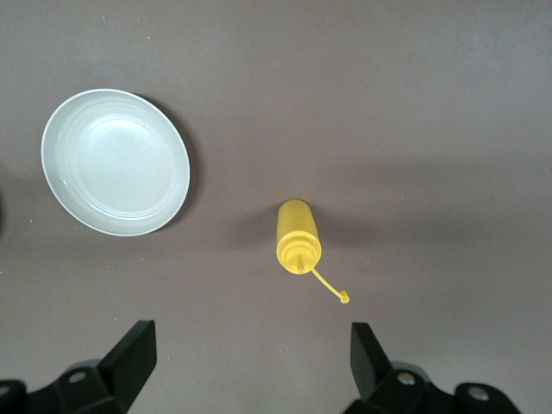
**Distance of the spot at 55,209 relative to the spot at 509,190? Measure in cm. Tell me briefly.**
Roughly 65.5 centimeters.

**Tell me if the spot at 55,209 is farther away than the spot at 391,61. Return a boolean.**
true

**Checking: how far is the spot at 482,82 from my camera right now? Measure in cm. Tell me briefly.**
42.5 centimeters.

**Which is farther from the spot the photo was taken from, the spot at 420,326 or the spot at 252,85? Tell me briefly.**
The spot at 420,326, by depth.

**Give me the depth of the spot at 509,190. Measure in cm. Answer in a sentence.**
It's 46.5 centimeters away.

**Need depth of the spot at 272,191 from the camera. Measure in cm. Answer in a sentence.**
It's about 47.4 centimeters away.

